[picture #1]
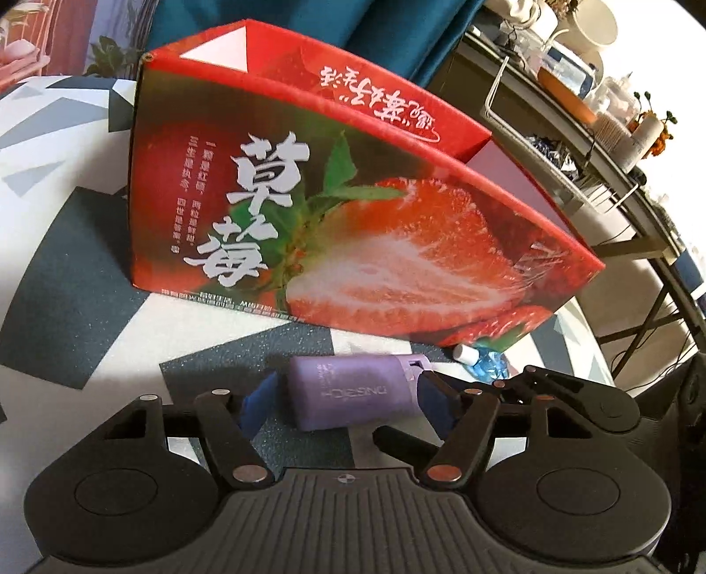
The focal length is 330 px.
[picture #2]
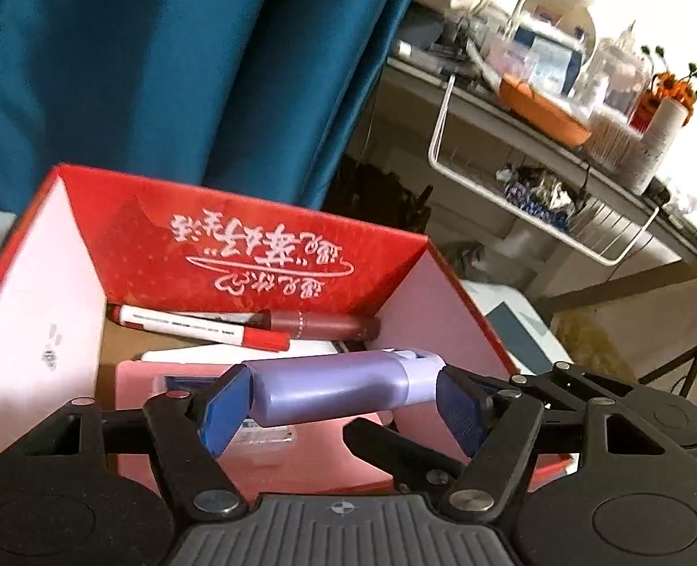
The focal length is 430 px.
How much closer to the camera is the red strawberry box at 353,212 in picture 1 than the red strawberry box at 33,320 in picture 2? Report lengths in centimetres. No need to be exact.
4
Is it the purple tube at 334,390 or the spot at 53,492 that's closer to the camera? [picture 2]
spot at 53,492
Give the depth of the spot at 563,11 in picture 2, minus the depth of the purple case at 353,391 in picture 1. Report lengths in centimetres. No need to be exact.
59
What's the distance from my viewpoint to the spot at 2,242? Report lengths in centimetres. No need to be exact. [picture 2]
32
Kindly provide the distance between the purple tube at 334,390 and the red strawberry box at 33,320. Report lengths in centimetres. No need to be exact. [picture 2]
16
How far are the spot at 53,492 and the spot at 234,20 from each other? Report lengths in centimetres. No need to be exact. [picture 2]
34
